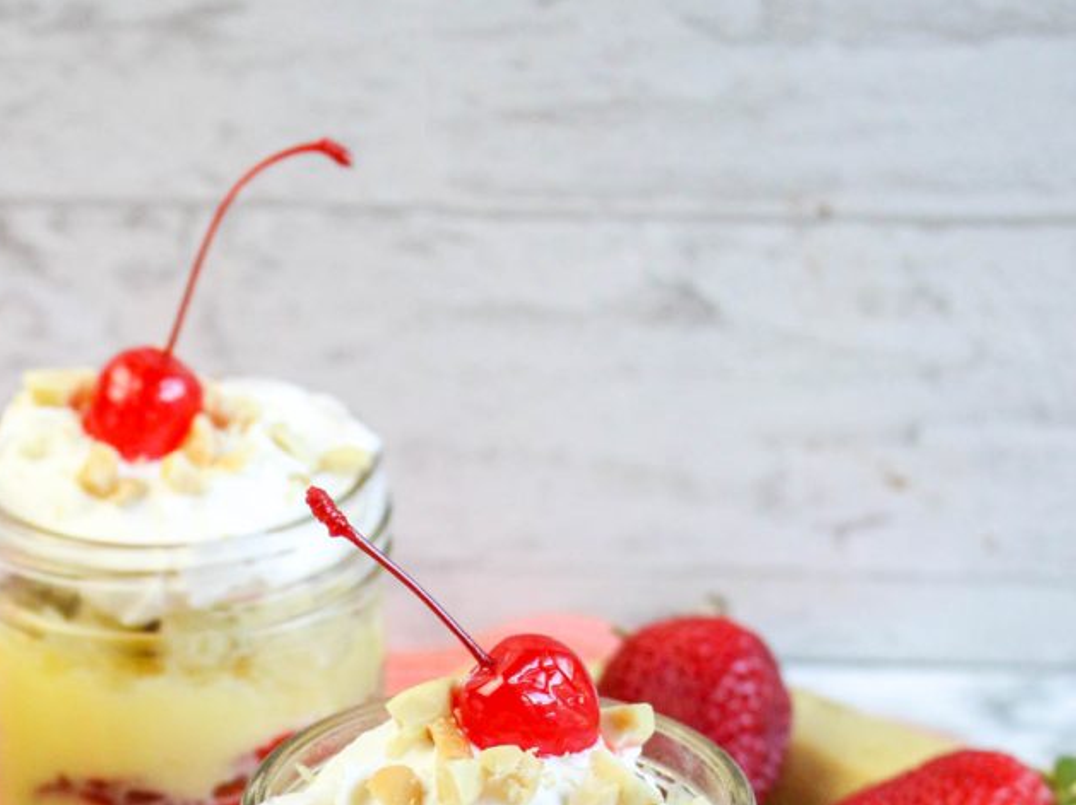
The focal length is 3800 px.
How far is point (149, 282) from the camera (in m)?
0.773
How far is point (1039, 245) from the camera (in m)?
0.742
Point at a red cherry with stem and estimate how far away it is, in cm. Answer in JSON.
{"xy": [151, 370], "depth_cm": 61.1}
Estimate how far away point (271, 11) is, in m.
0.728
